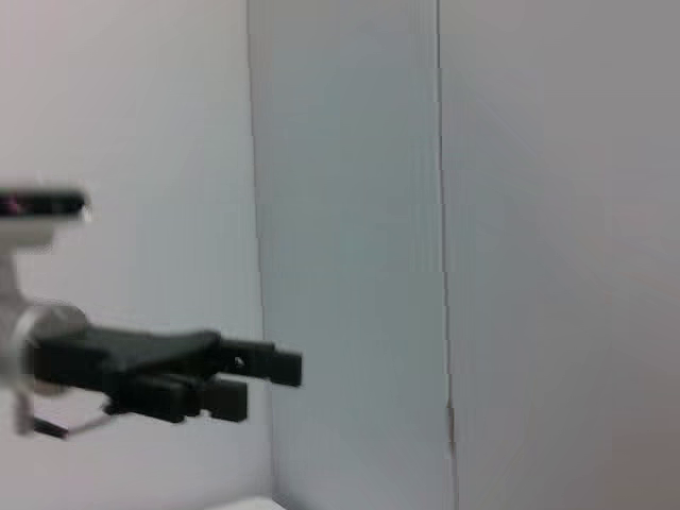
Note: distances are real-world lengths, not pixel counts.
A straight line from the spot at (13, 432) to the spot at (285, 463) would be 33.2 centimetres long.
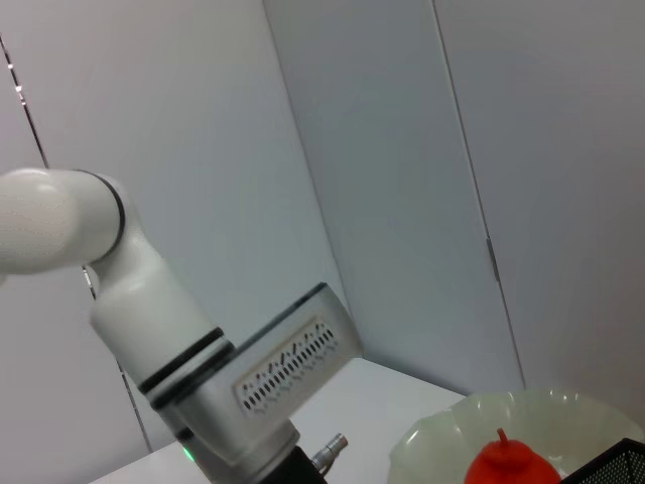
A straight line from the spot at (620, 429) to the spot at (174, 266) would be 60.7 centimetres long.
